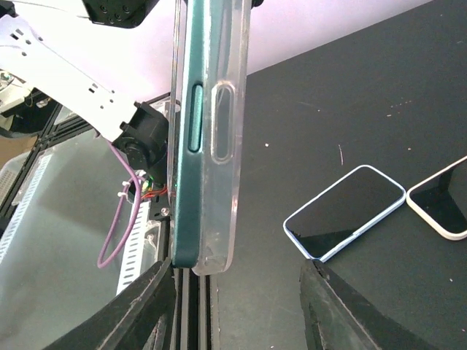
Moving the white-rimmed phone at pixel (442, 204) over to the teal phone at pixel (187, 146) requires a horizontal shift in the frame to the left.
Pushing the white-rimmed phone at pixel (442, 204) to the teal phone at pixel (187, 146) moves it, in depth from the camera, closer
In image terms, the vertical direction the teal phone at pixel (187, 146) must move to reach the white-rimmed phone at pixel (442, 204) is down.
